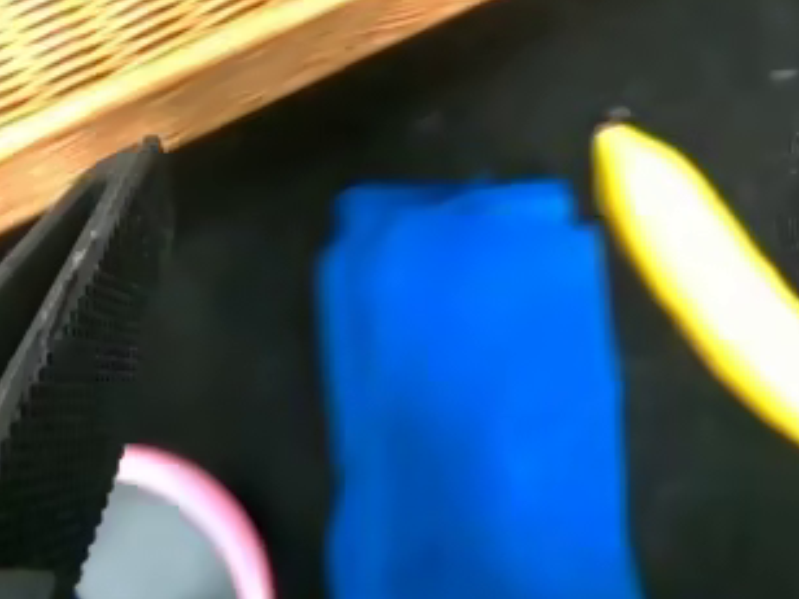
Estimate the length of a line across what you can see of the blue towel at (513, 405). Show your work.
Physical span: about 9.4 cm
Edges: (331, 414), (621, 401)
Span in pixels = sqrt((621 - 331)^2 + (414 - 401)^2) = 290 px
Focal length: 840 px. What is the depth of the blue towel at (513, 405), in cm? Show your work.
Distance from the camera = focal length * physical span / span in pixels = 840 * 9.4 / 290 = 27.2 cm
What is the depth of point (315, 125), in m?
0.30
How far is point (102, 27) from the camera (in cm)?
28.5
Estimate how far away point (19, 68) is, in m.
0.28
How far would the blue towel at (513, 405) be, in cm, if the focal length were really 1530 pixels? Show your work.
Distance from the camera = focal length * physical span / span in pixels = 1530 * 9.4 / 290 = 49.6 cm
